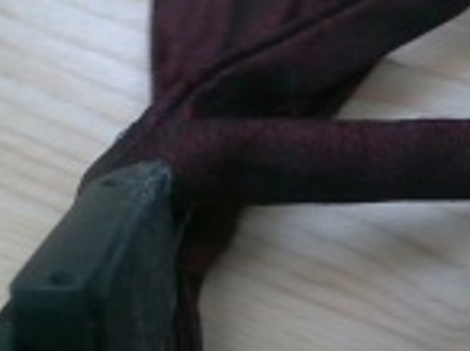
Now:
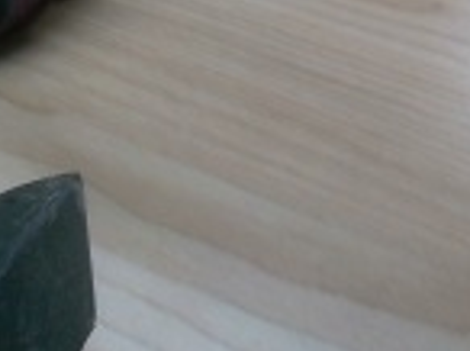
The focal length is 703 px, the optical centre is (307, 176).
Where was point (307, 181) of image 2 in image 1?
out of view
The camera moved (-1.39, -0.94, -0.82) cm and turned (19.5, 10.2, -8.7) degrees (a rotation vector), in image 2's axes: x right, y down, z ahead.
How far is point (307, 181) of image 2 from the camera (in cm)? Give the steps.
Match in image 1: out of view, so can't triangulate
Depth by eye ≈ 18.8 cm
